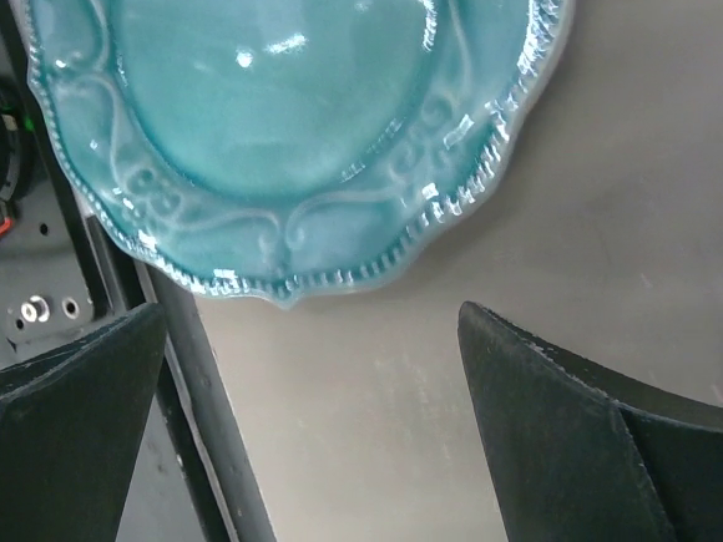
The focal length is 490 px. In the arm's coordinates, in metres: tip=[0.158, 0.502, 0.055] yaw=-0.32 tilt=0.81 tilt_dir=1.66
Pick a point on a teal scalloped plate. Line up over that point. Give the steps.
Teal scalloped plate: pixel (276, 115)
Spot straight below the gripper: (337, 296)
Error right in the picture: about -0.026 m
Error up in the picture: about 0.063 m
Picture right, in the arm's axes = (cos(yaw), sin(yaw)) = (cos(-0.32), sin(-0.32)) = (0.949, -0.315)
Picture up, in the arm's axes = (-sin(yaw), cos(yaw)) = (0.315, 0.949)
Move = error right * picture right + error up * picture up = -0.026 * (0.949, -0.315) + 0.063 * (0.315, 0.949) = (-0.005, 0.068) m
New position = tip + move = (0.158, 0.502) + (-0.005, 0.068) = (0.153, 0.570) m
Distance to move = sqrt((-0.005)^2 + 0.068^2) = 0.068 m
Lined up to begin with (within 0.02 m)? 0.068 >= 0.02, so no
